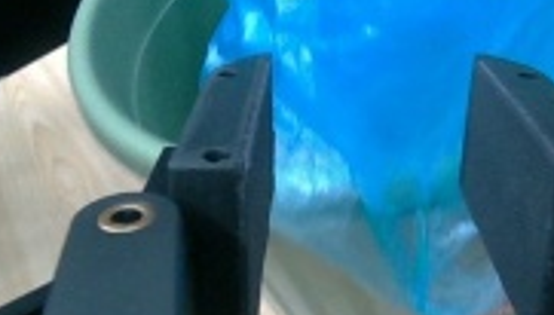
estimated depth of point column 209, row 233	7.6 cm.
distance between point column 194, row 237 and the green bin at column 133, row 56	19.3 cm.
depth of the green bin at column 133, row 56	25.7 cm.
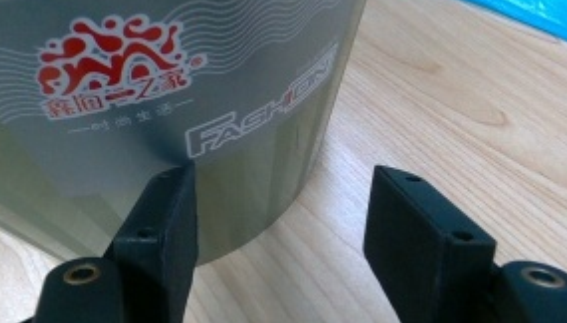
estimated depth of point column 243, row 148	10.9 cm.
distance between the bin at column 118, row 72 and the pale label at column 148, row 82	0.6 cm.
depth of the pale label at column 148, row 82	7.4 cm.
